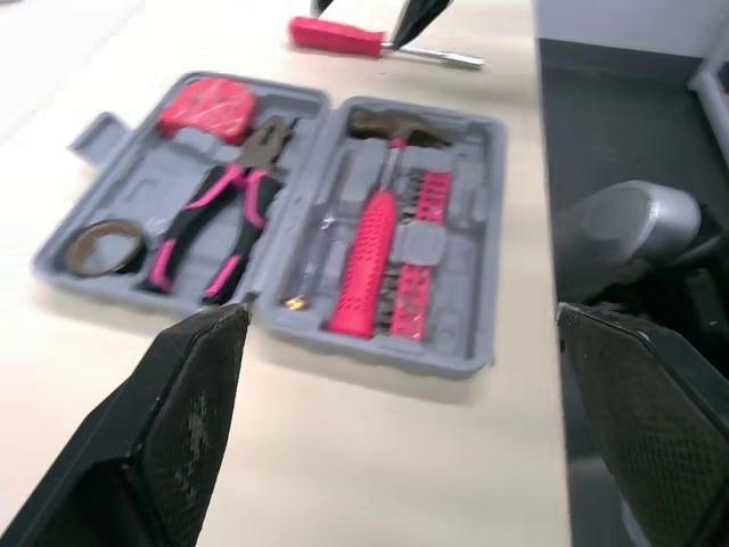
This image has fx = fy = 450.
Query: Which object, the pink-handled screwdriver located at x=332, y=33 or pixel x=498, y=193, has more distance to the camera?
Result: The pink-handled screwdriver located at x=332, y=33
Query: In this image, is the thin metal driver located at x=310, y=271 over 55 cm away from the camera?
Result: No
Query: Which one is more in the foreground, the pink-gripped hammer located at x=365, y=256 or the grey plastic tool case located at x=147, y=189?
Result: The pink-gripped hammer
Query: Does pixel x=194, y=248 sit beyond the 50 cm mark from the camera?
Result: No
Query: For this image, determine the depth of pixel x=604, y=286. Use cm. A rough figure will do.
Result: 39 cm
